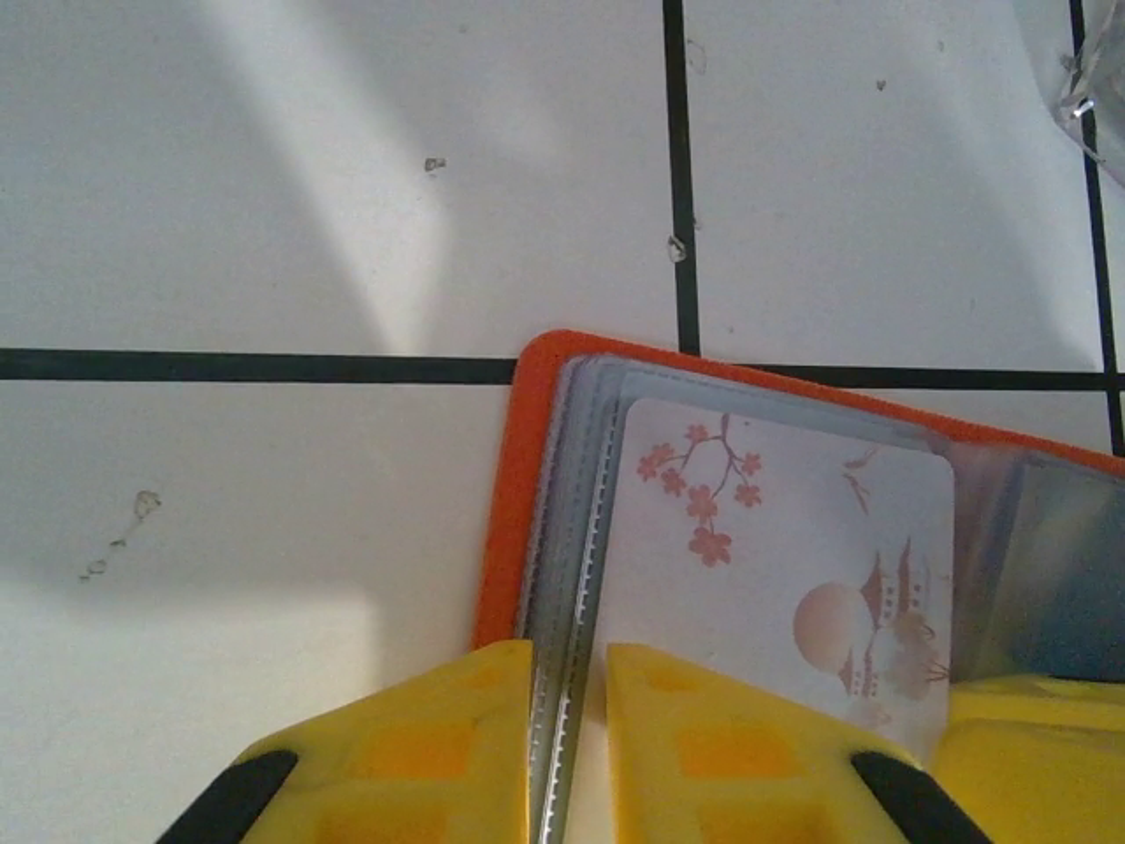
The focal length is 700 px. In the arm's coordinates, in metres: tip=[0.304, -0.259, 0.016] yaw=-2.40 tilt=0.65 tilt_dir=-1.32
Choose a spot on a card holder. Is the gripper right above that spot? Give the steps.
Card holder: at (507, 528)
Going straight down, the gripper lands at: (564, 675)
Error right in the picture ≈ -0.007 m
Error up in the picture ≈ 0.020 m
Picture right, in the arm's axes = (cos(yaw), sin(yaw)) = (cos(-2.40), sin(-2.40)) = (-0.737, -0.675)
Picture up, in the arm's axes = (-sin(yaw), cos(yaw)) = (0.675, -0.737)
Move = error right · picture right + error up · picture up = -0.007 · (-0.737, -0.675) + 0.020 · (0.675, -0.737) = (0.019, -0.010) m
Target = tip + move = (0.304, -0.259) + (0.019, -0.010) = (0.323, -0.269) m
Length of the move = √(0.019² + (-0.010)²) = 0.021 m
Lined up (within 0.02 m)? 0.021 ≥ 0.02, so no
